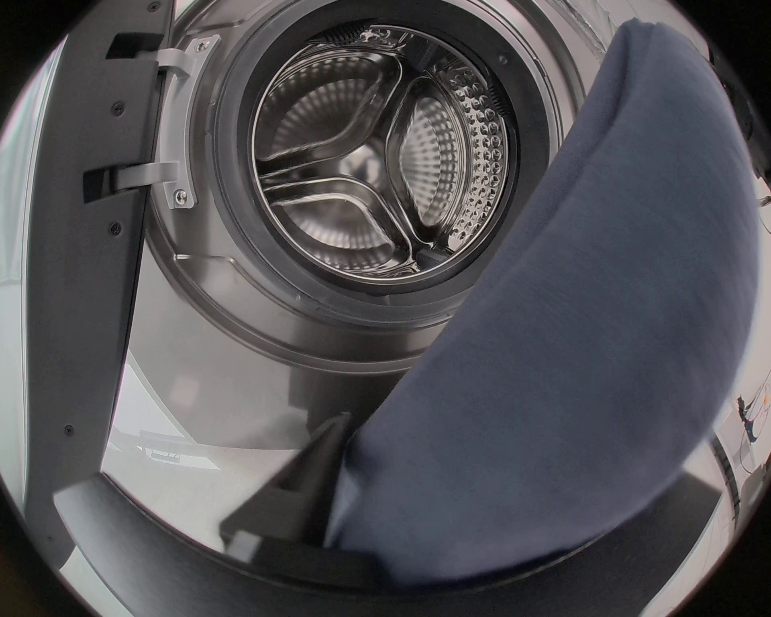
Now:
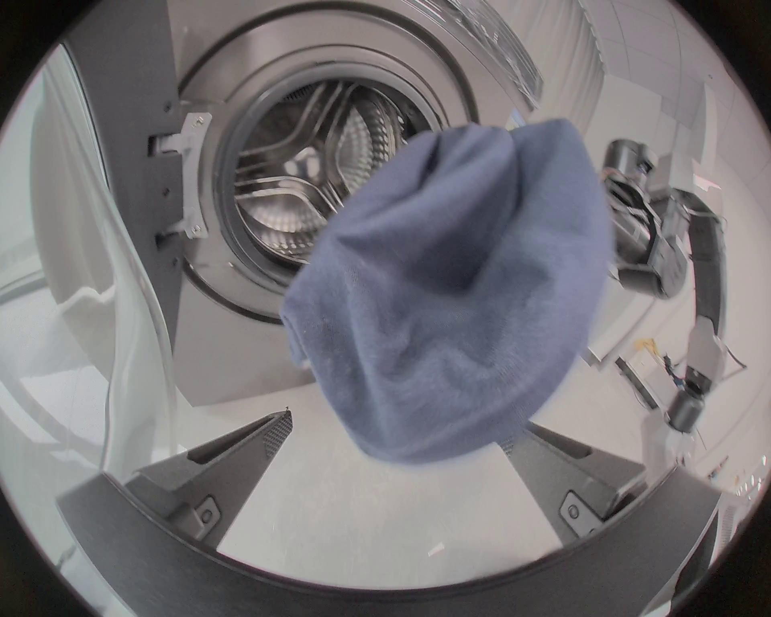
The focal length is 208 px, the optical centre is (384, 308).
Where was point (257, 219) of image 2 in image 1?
[304, 230]
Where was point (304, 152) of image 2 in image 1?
[362, 153]
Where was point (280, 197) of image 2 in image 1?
[333, 204]
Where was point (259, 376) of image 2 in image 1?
[278, 427]
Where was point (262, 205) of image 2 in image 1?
[312, 214]
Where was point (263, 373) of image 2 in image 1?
[284, 425]
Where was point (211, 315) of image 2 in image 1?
[202, 336]
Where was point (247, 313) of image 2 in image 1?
[255, 341]
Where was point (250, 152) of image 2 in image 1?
[299, 151]
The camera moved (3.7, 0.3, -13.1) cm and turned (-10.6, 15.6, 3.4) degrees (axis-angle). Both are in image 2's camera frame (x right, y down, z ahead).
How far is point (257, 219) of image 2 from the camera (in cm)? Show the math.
Match in image 1: (304, 230)
Lens distortion: too large to triangulate
Depth ~ 43.9 cm
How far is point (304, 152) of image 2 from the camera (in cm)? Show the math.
Match in image 1: (362, 153)
Lens distortion: too large to triangulate
Depth ~ 38.5 cm
